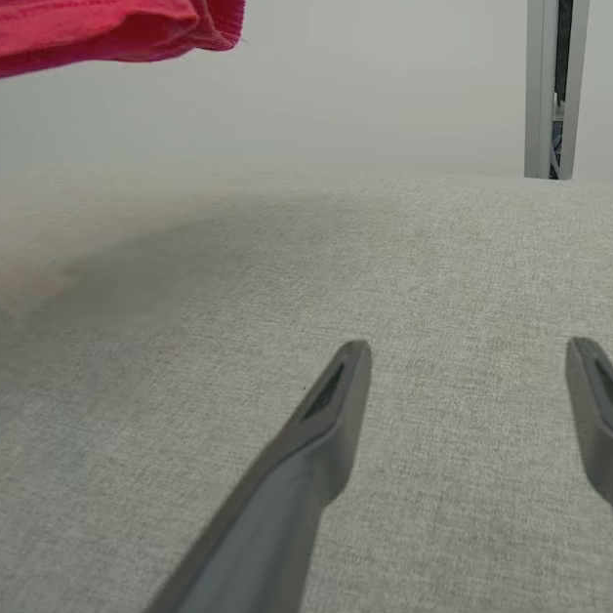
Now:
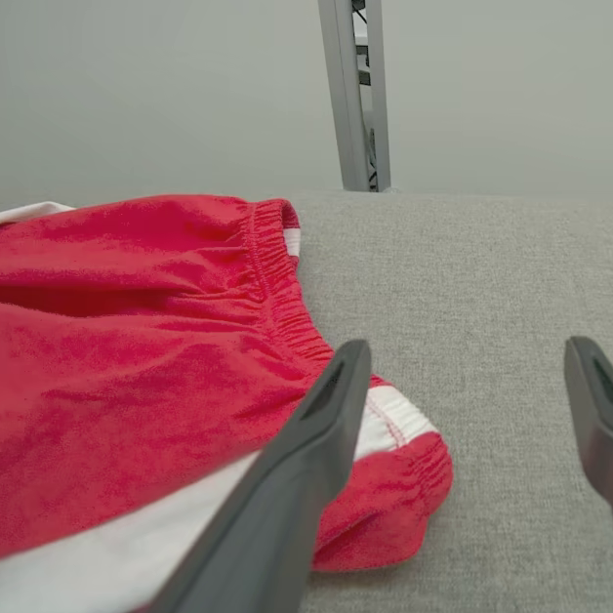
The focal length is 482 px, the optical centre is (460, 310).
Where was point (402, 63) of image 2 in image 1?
[599, 55]
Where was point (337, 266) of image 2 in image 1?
[584, 252]
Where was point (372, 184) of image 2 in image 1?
[553, 173]
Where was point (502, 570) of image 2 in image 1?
out of view
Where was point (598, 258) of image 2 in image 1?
out of view
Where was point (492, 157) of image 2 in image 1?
out of view
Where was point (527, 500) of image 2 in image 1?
out of view
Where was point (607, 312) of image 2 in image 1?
out of view
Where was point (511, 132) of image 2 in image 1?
out of view
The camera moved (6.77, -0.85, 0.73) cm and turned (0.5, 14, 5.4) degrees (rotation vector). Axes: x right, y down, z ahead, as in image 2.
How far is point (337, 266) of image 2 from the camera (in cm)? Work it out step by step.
Same point in image 1: (584, 252)
Lens distortion: small
With the camera's turn undone = (584, 252) rotated by (-0.5, -14, -5.4) degrees = (458, 252)
Parallax in x = 458 - 337 = 121 px
Pixels from centre = 458 - 460 = -2 px
Depth = (focal length * move right - pixels from centre * move ahead) / parallax = (482 * 6.77 - (-2) * 0.73) / 121 = (3263.14 - (-1.46)) / 121 = 3264.6 / 121 = 27.0 cm
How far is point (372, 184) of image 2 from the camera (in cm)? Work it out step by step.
Same point in image 1: (553, 173)
Lens distortion: small
With the camera's turn undone = (553, 173) rotated by (-0.5, -14, -5.4) degrees = (421, 177)
Parallax in x = 421 - 372 = 49 px
Pixels from centre = 421 - 460 = -39 px
Depth = (focal length * move right - pixels from centre * move ahead) / parallax = (482 * 6.77 - (-39) * 0.73) / 49 = (3263.14 - (-28.47)) / 49 = 3291.61 / 49 = 67.2 cm
